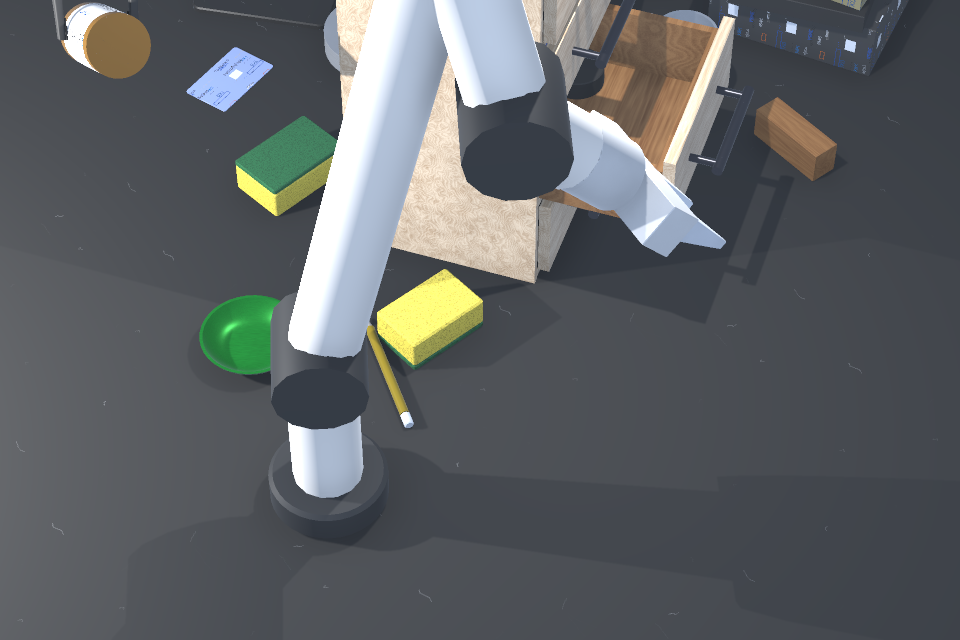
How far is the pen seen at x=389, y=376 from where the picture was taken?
2.40 meters.
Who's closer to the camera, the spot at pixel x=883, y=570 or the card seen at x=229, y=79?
The spot at pixel x=883, y=570.
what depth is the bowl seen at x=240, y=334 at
2.44 meters.
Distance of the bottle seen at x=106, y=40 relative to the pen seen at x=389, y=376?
0.43 meters.
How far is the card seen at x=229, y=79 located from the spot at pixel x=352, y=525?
0.62 meters.
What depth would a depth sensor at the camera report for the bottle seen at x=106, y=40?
2.24 meters.
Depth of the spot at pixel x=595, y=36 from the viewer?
2.51 meters.
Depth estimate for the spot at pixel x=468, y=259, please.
2.49 meters.
